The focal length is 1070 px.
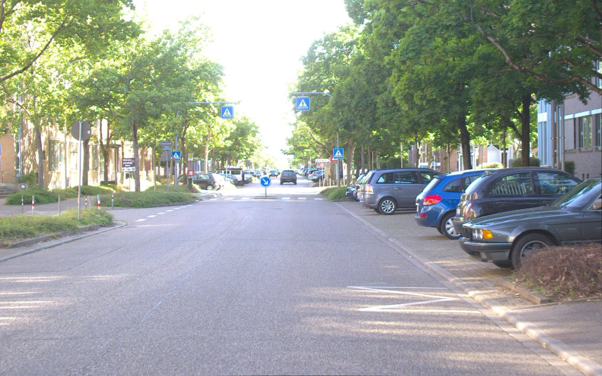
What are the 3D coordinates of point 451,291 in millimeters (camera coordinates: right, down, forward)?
(2002, 1402, 14121)

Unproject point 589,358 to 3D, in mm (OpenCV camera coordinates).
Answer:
(2386, 1422, 8812)

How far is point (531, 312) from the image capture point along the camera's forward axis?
11651mm

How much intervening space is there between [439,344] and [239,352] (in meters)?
1.93

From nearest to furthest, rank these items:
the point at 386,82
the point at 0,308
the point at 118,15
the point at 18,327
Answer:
the point at 18,327 < the point at 0,308 < the point at 118,15 < the point at 386,82

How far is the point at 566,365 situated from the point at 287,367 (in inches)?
90.3

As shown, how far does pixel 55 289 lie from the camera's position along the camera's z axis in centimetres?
1437

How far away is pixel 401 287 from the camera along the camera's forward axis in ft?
47.5

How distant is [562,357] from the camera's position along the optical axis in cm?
918

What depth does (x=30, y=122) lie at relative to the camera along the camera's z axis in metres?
69.6

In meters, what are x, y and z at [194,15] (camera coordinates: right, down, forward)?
(-7.37, -11.81, 75.82)

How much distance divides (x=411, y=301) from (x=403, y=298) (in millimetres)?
403

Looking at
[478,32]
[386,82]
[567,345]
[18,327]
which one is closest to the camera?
[567,345]

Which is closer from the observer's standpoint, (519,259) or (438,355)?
(438,355)

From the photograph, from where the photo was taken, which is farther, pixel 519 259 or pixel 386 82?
pixel 386 82

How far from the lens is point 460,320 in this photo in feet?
37.0

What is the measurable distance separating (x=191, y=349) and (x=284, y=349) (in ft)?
2.67

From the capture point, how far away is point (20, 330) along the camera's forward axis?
1039 cm

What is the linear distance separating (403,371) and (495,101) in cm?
3096

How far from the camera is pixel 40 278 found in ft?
52.6

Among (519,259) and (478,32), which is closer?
(519,259)

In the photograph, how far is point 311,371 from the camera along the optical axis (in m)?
8.34

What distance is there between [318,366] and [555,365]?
1.97 meters
